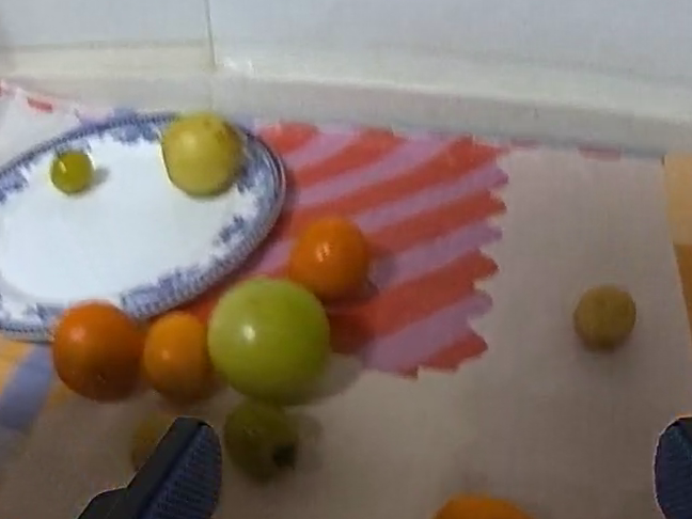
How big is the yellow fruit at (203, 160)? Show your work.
Physical span ≈ 4.9 cm
Endpoints: (203, 112), (203, 198)
Span in the image = 198 - 112 = 86 px
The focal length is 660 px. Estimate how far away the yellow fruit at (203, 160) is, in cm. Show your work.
Distance from the camera = focal length × physical span / span in the image = 660 × 4.9 / 86 = 37.6 cm
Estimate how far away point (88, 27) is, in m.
0.429
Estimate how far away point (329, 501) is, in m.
0.222
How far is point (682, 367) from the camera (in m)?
0.278
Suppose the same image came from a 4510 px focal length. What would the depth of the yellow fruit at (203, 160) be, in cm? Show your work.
Distance from the camera = focal length × physical span / span in the image = 4510 × 4.9 / 86 = 257.0 cm
